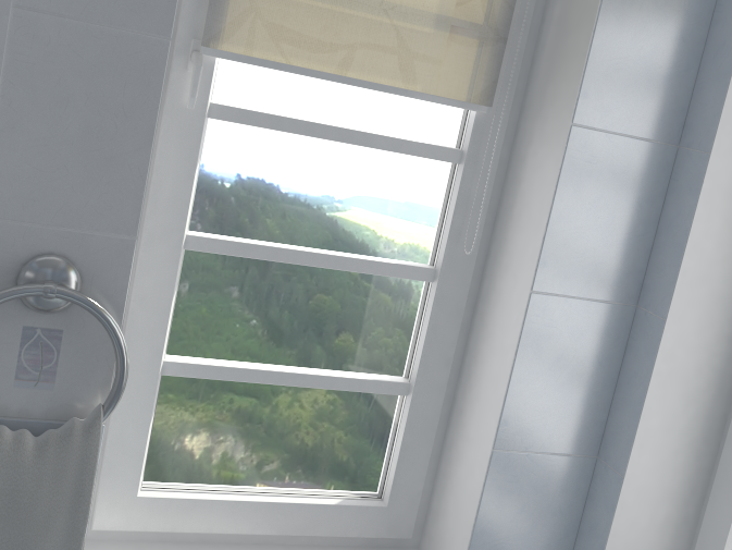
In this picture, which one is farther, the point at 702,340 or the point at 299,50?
the point at 702,340

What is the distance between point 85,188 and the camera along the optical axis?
157cm

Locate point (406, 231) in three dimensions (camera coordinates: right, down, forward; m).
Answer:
(0.08, -0.09, 1.99)

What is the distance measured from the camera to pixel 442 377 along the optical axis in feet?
6.85

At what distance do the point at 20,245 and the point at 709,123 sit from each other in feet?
4.16

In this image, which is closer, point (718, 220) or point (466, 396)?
point (718, 220)

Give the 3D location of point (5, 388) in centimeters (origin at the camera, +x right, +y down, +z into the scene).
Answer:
(-60, 19, 161)

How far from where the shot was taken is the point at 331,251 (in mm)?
1951

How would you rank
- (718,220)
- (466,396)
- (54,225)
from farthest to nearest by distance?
(466,396)
(718,220)
(54,225)

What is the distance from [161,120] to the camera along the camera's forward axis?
177 centimetres

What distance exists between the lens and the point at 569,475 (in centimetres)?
203

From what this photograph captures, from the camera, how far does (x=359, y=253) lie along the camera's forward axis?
1972 mm

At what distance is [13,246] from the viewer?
1.56 m

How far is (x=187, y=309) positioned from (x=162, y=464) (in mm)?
324

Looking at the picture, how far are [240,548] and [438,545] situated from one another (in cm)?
43

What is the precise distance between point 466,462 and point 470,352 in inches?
9.1

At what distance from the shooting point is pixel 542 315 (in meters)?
1.91

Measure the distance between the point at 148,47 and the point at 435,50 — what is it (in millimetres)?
595

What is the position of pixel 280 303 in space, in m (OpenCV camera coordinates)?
(-0.17, 0.06, 1.95)

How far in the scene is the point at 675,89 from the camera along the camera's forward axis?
1.87 meters

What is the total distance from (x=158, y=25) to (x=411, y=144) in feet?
1.97

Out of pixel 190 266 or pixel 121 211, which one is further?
pixel 190 266

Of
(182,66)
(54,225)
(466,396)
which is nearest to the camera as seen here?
(54,225)
